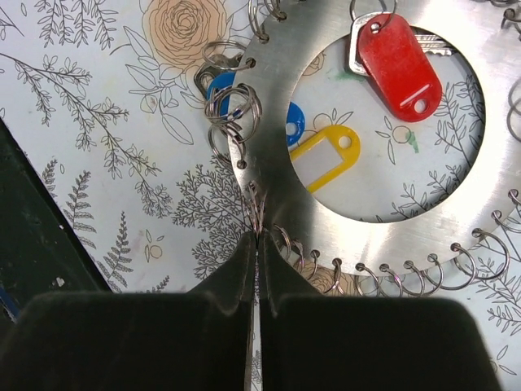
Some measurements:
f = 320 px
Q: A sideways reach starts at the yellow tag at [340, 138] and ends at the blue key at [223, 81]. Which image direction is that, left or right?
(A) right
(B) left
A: (B)
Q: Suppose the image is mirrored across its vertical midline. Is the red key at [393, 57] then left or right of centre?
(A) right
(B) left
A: (B)
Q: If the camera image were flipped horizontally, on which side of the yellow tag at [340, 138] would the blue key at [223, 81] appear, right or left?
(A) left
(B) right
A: (B)
